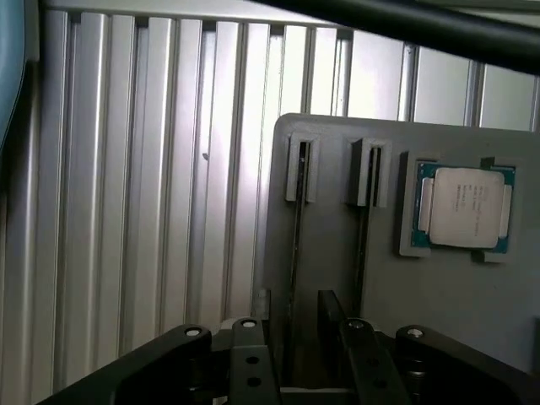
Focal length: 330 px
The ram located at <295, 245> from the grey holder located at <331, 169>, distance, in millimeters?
48 millimeters

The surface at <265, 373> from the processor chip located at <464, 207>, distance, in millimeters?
149 millimeters

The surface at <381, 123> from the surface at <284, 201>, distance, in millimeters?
71 millimeters

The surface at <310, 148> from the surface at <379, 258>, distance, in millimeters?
77 millimeters

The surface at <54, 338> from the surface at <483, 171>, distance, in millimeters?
269 millimeters

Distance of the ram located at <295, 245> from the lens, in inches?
7.5 inches

